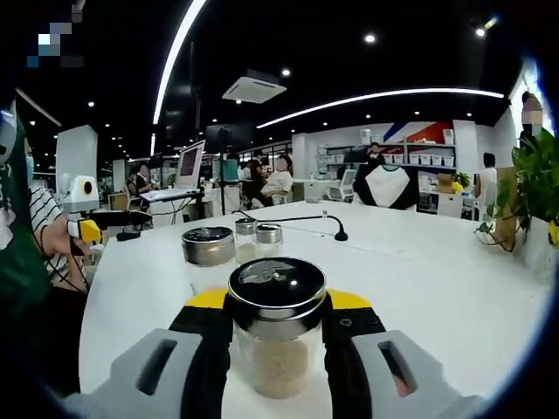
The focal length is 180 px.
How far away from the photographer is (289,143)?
5.891 m

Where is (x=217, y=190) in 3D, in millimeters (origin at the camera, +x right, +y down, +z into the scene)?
(-746, -233, 2208)

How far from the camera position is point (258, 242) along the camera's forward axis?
0.299 m

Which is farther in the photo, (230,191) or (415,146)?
(415,146)

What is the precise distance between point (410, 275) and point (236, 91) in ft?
11.329

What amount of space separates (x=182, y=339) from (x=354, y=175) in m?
3.510

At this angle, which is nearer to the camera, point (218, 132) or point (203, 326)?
point (203, 326)

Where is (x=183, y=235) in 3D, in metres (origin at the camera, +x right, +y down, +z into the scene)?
(-0.093, 0.026, 0.165)

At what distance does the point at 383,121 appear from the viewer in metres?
4.099

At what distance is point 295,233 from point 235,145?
70.24 inches

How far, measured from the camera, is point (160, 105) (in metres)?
2.652

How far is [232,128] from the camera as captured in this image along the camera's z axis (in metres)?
2.023

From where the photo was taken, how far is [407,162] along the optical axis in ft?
11.833

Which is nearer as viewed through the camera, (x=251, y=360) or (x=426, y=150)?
(x=251, y=360)

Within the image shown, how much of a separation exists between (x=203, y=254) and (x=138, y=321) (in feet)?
0.555

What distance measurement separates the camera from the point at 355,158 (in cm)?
349.8

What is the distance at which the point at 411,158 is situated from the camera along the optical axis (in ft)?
11.511

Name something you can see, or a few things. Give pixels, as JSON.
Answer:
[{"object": "glass seasoning bottle", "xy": [277, 348]}]
